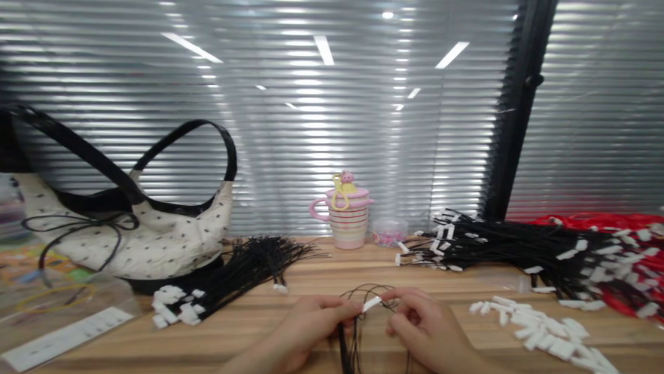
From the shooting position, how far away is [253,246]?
53.5 centimetres

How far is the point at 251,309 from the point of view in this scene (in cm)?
34.7

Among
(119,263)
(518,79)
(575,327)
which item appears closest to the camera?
(575,327)

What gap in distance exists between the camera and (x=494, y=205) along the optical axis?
53.3 cm

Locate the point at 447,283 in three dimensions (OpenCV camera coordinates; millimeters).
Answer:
(193, 215, 356)

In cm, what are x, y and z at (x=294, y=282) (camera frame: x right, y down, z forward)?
(-6.1, 21.5, 40.1)

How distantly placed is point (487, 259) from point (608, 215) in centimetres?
45.3

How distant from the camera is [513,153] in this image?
1.620ft

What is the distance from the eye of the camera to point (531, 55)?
44.6 centimetres

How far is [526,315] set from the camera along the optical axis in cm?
25.5

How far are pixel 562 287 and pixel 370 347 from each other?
1.028ft

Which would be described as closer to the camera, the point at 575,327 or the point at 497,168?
the point at 575,327

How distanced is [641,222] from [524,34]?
0.607m

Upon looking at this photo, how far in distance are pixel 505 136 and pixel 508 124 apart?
35 mm

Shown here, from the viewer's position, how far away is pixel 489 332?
0.244 m

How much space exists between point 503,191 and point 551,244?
211mm

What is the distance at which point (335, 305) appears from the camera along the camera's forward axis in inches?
11.04

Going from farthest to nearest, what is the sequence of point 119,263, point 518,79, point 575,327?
point 518,79, point 119,263, point 575,327

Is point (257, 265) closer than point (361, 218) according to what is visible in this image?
Yes

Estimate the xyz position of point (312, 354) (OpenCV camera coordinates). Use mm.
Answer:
(-21, 245, 249)

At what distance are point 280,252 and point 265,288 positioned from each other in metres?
0.127

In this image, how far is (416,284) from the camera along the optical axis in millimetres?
365
